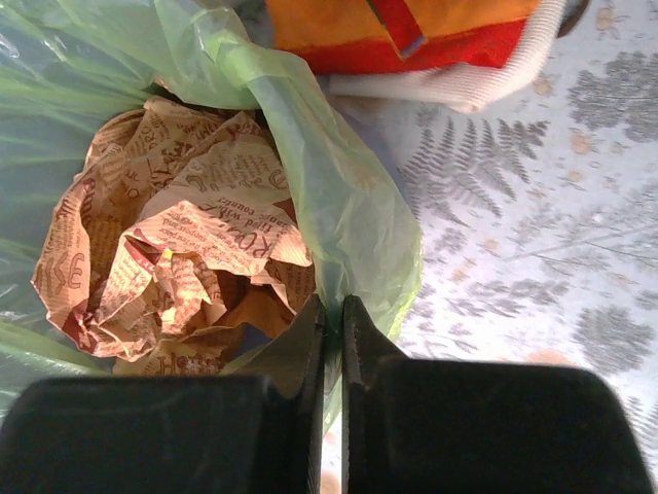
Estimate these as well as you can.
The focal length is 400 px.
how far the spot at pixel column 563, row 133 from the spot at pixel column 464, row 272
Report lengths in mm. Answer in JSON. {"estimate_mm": 146}
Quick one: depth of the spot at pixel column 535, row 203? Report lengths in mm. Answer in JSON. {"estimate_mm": 350}
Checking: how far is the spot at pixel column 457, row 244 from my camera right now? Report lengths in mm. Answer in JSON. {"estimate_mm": 380}
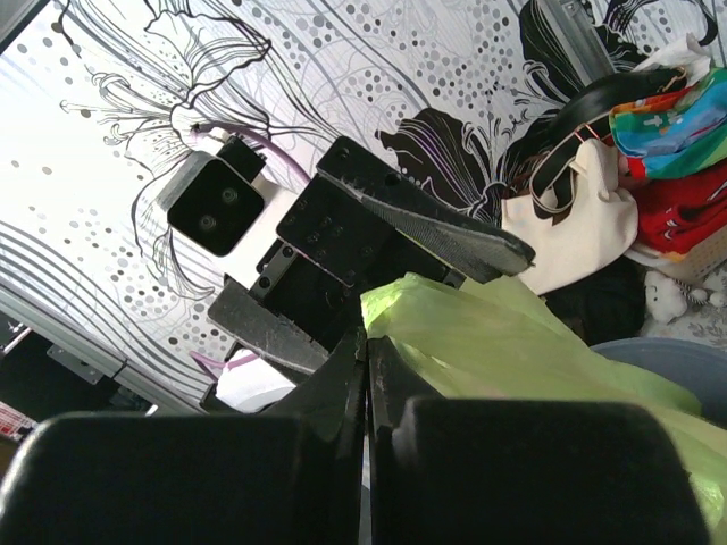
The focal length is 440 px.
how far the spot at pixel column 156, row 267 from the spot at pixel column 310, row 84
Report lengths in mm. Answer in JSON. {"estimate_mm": 422}
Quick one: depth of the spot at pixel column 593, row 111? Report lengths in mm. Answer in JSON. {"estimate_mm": 744}
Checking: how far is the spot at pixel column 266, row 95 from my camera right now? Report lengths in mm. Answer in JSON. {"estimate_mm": 746}
